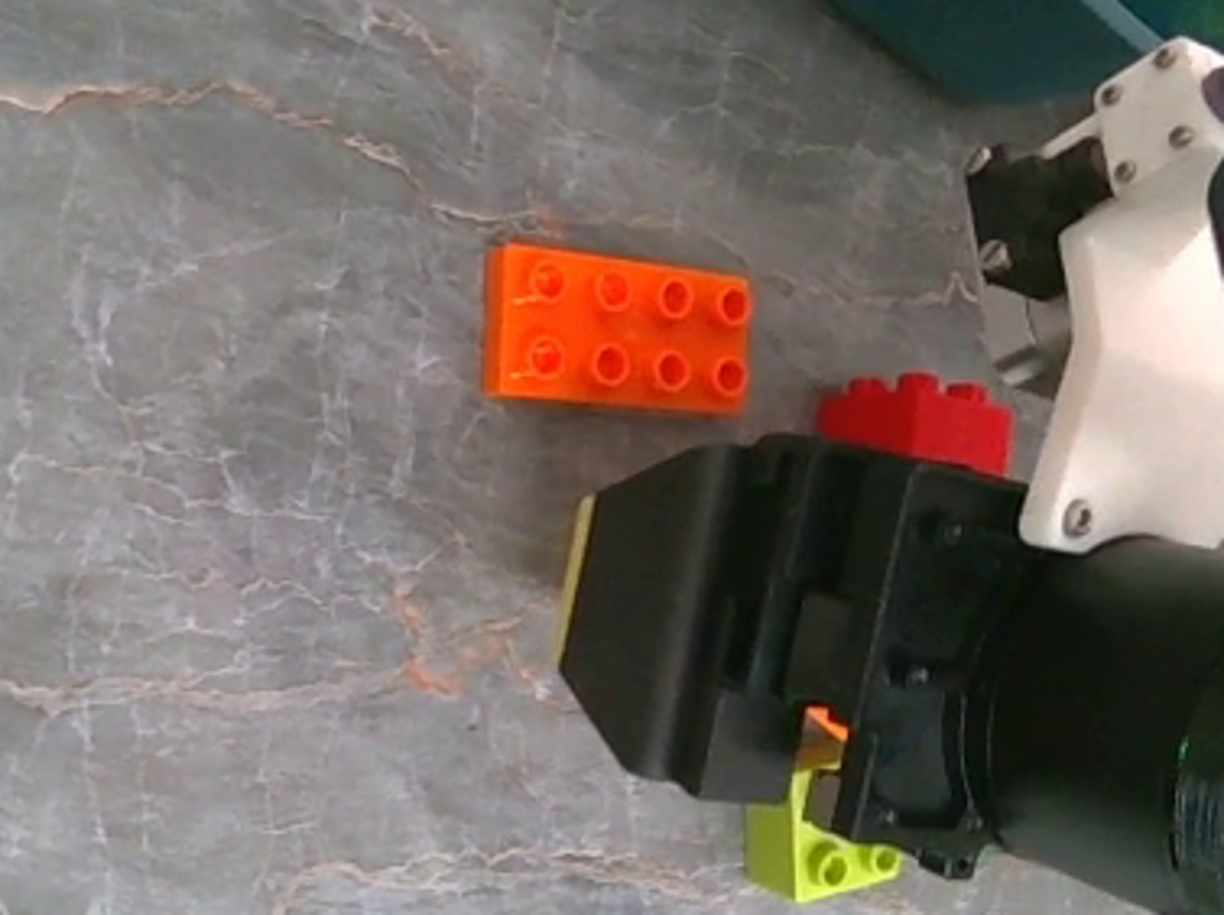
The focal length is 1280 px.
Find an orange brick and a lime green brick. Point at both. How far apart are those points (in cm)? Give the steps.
Orange brick: at (582, 326), depth ≈ 27.5 cm
Lime green brick: at (800, 861), depth ≈ 29.9 cm
Gap across the image ≈ 13.2 cm
Depth gap = 29.9 - 27.5 = 2.4 cm
Straight-line distance = √(gap across the image² + depth gap²) = √(13.2² + 2.4²) = 13.4 cm
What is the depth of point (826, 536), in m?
0.20
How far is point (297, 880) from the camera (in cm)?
26.4
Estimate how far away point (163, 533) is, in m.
0.25
